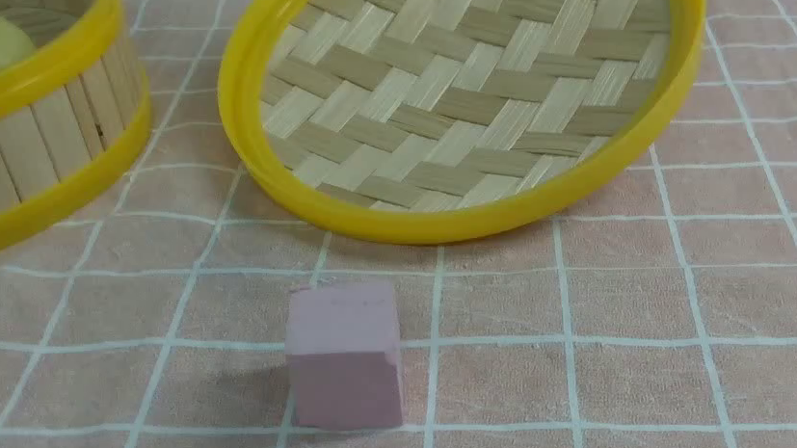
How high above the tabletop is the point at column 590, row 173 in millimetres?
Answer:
Its height is 25 mm.
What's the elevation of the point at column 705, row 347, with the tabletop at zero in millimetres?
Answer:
Its height is 0 mm.
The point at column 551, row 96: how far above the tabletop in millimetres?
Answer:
Its height is 27 mm.
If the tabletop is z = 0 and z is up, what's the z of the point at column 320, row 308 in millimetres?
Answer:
Its height is 34 mm.
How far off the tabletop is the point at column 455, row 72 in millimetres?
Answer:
Its height is 21 mm.
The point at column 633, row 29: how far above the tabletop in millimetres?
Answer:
It's 49 mm up.
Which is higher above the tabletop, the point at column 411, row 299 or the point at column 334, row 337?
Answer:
It's the point at column 334, row 337.
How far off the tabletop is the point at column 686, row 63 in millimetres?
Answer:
Its height is 54 mm.
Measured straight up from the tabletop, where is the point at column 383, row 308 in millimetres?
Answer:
It's 34 mm up.
